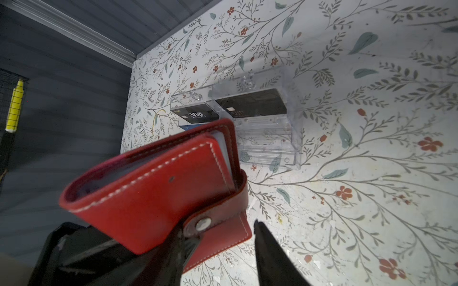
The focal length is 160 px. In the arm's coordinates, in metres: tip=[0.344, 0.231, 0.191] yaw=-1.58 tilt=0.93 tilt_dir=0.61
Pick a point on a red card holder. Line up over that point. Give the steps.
Red card holder: pixel (161, 198)
Going straight down, the gripper lands at: (231, 226)
Error right in the picture ~ -0.004 m
Error up in the picture ~ 0.020 m
Picture right, in the arm's axes = (cos(yaw), sin(yaw)) = (cos(-1.58), sin(-1.58)) = (-0.009, -1.000)
Picture up, in the arm's axes = (-sin(yaw), cos(yaw)) = (1.000, -0.009)
Move = error right * picture right + error up * picture up = -0.004 * (-0.009, -1.000) + 0.020 * (1.000, -0.009) = (0.020, 0.004) m
Goal = tip + move = (0.344, 0.231) + (0.020, 0.004) = (0.364, 0.235) m
Length of the move = sqrt(0.020**2 + 0.004**2) = 0.02040 m
Lined up already (within 0.02 m)? 0.02040 >= 0.02, so no
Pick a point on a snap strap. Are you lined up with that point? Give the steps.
Snap strap: pixel (203, 224)
Going straight down, the gripper lands at: (231, 226)
Error right in the picture ~ -0.005 m
Error up in the picture ~ 0.004 m
Picture right, in the arm's axes = (cos(yaw), sin(yaw)) = (cos(-1.58), sin(-1.58)) = (-0.009, -1.000)
Picture up, in the arm's axes = (-sin(yaw), cos(yaw)) = (1.000, -0.009)
Move = error right * picture right + error up * picture up = -0.005 * (-0.009, -1.000) + 0.004 * (1.000, -0.009) = (0.004, 0.005) m
Goal = tip + move = (0.344, 0.231) + (0.004, 0.005) = (0.348, 0.236) m
Length of the move = sqrt(0.004**2 + 0.005**2) = 0.006 m
Lined up (within 0.02 m)? 0.006 < 0.02, so yes
